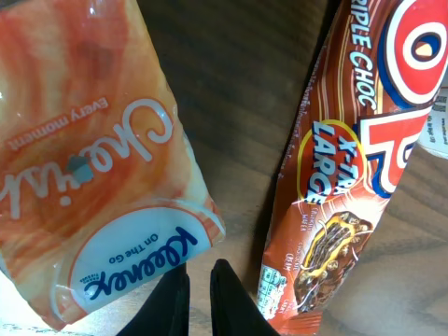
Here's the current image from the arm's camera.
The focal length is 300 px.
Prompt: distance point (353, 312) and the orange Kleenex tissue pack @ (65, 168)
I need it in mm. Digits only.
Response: 173

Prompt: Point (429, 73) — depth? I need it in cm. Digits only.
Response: 9.6

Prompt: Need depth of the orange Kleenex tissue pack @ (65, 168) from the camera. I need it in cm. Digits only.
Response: 6.6

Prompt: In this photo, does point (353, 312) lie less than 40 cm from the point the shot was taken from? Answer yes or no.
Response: yes

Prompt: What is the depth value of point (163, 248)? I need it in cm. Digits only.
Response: 7.7

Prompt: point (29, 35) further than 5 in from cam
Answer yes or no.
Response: no

